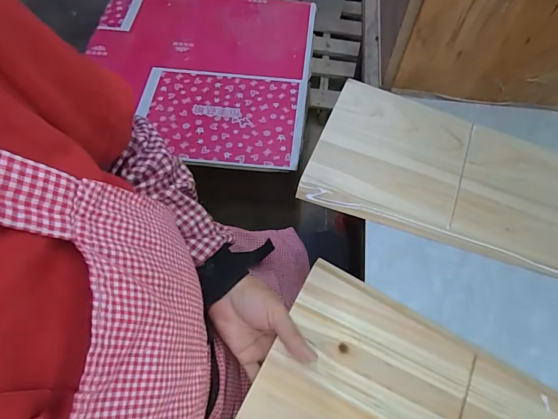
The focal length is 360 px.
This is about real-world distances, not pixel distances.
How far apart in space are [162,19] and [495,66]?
3.165ft

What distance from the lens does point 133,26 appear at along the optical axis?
3.555ft

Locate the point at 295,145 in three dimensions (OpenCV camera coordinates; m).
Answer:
(0.041, -0.153, 0.864)

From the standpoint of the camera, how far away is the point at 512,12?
438mm

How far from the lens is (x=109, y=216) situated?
0.693 feet

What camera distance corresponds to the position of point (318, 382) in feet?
1.228

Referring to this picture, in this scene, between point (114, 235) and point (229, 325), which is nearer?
point (114, 235)

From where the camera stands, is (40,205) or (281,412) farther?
(281,412)

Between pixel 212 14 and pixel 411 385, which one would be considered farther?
pixel 212 14

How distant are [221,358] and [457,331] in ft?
0.890

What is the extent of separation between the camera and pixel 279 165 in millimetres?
844

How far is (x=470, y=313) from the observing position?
417 mm

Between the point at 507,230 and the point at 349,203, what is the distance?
20.1cm

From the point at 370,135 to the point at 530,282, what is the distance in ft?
0.916

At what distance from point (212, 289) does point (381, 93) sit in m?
0.389

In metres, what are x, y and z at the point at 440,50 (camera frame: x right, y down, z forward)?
(0.231, -0.227, 0.503)

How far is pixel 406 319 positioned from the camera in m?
0.398

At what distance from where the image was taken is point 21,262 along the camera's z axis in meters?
0.167

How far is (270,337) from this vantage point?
0.415 metres

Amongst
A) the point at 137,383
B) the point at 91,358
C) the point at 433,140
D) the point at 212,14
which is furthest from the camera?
the point at 212,14

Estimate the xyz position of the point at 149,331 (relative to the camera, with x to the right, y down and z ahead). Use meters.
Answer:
(-0.072, 0.068, 0.206)

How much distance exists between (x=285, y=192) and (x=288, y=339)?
805 mm

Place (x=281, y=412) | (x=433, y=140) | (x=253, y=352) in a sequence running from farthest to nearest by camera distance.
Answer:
(x=433, y=140), (x=253, y=352), (x=281, y=412)
